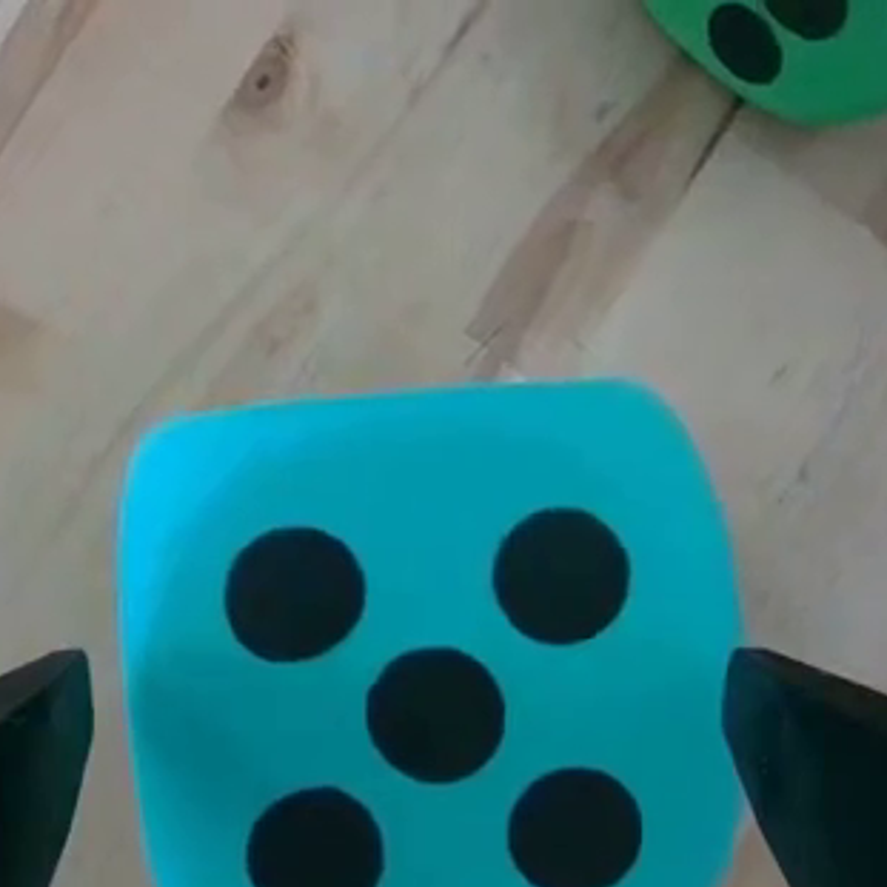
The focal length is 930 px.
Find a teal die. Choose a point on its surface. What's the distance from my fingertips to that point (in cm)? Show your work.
Where the fingertips would meet: pixel (416, 683), depth ≈ 11.0 cm
Teal die: pixel (432, 611), depth ≈ 11.0 cm
Ahead = object depth - fingertip depth = 11.0 - 11.0 = 0.0 cm
Right of the fingertips ≈ 0.2 cm
Down from the fingertips ≈ -0.8 cm
Distance = √(ahead² + right² + down²) = √(0.0² + 0.2² + (-0.8)²) = 0.8 cm
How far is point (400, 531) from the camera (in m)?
0.11
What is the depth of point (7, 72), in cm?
18.4
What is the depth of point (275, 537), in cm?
10.9
